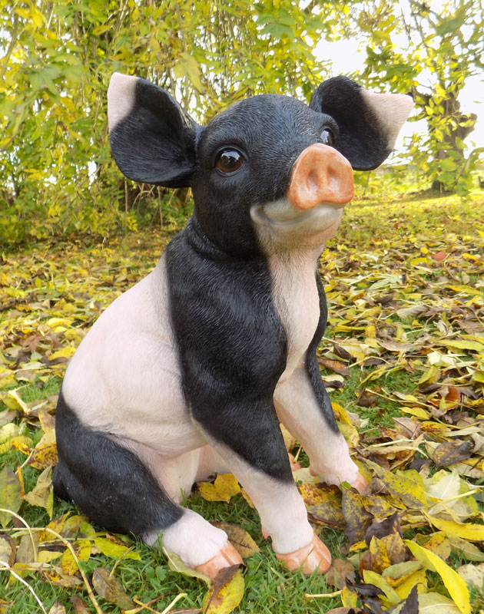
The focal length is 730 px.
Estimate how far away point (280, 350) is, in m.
0.627
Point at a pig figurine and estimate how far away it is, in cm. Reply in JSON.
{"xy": [223, 318], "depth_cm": 62.4}
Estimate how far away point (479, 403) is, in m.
0.878
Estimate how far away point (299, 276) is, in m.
0.636
